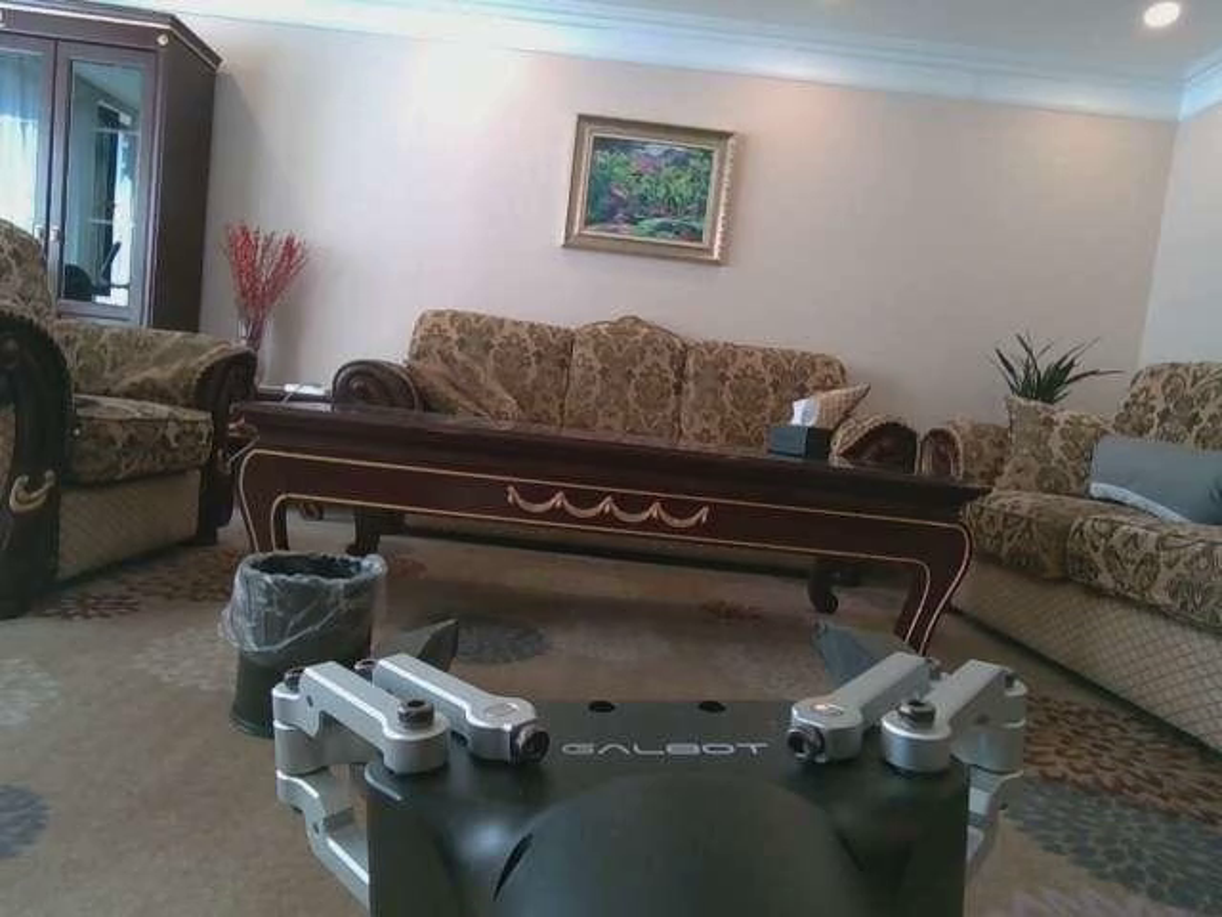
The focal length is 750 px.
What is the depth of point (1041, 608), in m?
2.001
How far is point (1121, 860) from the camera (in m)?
1.083
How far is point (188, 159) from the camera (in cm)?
339.9
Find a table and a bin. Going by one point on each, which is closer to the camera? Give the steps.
Table: at (575, 472), depth: about 163.9 cm
Bin: at (298, 619), depth: about 115.9 cm
Depths: 115.9 < 163.9
Closer to the camera: bin
